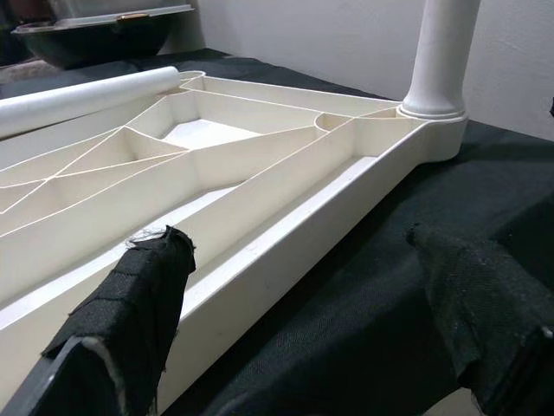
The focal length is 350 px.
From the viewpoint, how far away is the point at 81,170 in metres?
0.271

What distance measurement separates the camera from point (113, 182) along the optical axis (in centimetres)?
23.4

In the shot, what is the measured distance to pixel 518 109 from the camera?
37.4cm

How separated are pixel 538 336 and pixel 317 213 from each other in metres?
0.114

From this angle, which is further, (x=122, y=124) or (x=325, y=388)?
(x=122, y=124)

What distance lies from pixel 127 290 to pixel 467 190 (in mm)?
254

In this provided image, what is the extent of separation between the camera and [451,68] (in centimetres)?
26.6

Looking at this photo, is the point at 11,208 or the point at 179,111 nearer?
the point at 11,208

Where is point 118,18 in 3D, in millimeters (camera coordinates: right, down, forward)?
(-359, -410, 769)

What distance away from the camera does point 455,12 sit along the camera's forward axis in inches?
9.75

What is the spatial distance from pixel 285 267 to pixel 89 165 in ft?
0.672

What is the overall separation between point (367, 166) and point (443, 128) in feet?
0.389

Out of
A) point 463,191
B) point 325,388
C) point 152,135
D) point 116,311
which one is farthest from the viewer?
point 152,135

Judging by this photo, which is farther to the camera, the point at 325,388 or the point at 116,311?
the point at 325,388

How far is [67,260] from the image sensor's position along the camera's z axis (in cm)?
19.7

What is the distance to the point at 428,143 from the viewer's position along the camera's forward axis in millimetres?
282

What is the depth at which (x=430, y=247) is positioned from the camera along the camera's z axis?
91 millimetres

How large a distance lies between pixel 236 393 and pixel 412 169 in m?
0.208

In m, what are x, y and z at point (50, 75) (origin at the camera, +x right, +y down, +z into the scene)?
(-0.544, -0.303, 0.822)

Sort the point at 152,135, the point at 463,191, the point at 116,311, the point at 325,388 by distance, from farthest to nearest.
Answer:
the point at 152,135 > the point at 463,191 > the point at 325,388 > the point at 116,311

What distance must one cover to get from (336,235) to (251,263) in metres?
0.068

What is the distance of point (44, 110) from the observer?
322mm

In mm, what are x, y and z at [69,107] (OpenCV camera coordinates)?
(-204, -93, 337)
